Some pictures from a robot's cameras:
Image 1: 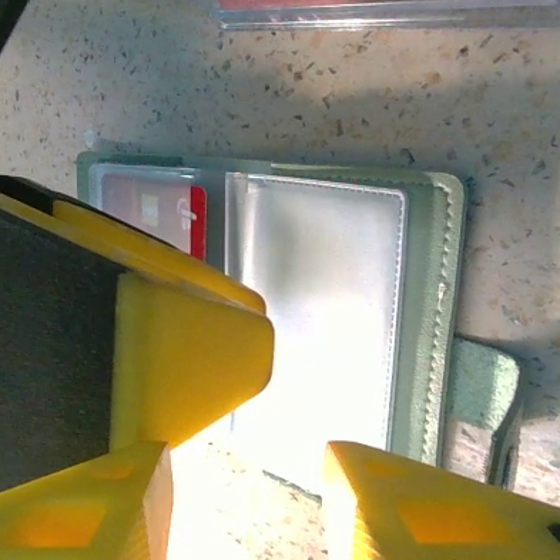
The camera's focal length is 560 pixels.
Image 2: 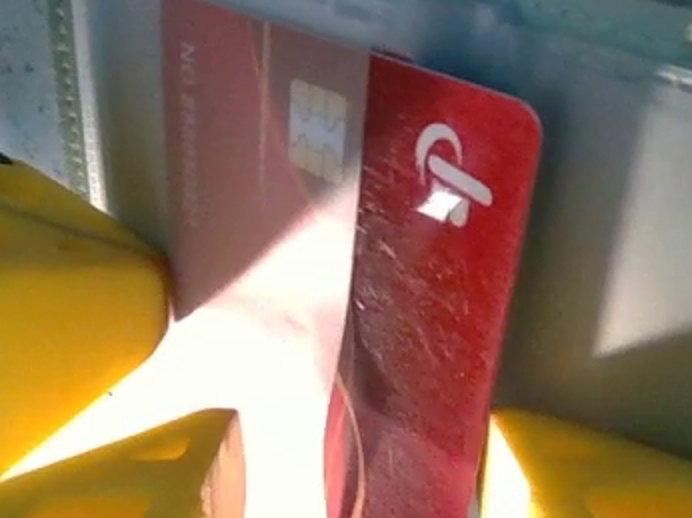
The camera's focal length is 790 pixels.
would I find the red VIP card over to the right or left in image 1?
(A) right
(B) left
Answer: B
